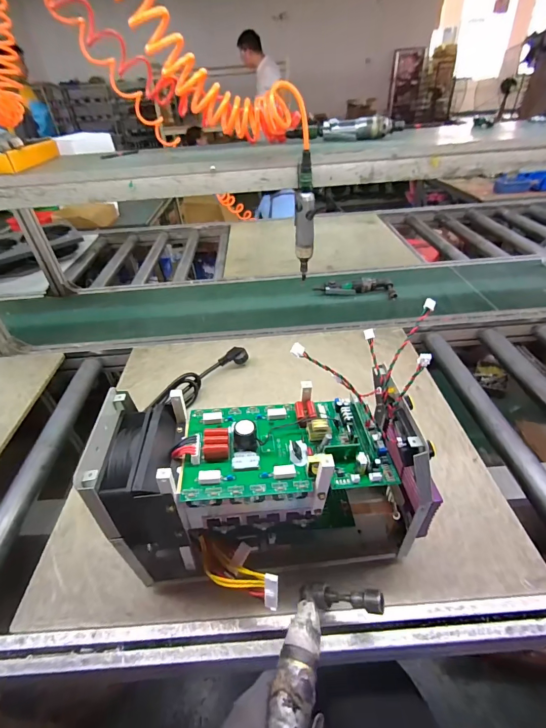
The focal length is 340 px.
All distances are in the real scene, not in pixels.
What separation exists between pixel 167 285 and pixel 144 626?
992 mm

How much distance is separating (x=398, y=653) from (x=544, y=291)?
1.08 m

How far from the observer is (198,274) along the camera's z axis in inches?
109.38

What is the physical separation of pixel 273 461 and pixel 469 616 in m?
0.32

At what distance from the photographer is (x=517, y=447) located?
623 millimetres

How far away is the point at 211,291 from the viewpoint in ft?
3.64

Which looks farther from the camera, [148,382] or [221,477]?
[148,382]

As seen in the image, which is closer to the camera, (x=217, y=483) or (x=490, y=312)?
(x=217, y=483)

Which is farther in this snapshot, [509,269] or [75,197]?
[509,269]

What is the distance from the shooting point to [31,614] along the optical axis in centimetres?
44.5

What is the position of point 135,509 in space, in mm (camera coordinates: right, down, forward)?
(-191, 203, 475)

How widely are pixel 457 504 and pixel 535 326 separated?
0.67 metres

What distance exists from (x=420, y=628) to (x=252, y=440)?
309 millimetres

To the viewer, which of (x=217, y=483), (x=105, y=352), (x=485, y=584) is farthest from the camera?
(x=105, y=352)

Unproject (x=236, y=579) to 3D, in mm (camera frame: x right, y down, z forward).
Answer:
(-42, 250, 395)

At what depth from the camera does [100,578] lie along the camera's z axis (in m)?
0.47

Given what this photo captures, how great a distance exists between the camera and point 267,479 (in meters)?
0.36

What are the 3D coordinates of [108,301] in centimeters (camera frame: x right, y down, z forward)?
(-53.8, -20.4, 111.4)

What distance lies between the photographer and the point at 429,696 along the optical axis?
89.5cm

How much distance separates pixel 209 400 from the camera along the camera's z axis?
0.73 meters

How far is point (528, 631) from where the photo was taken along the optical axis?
405 mm

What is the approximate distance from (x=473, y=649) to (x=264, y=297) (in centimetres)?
90.2

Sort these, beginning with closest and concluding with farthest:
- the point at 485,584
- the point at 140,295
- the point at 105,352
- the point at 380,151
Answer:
1. the point at 485,584
2. the point at 380,151
3. the point at 105,352
4. the point at 140,295
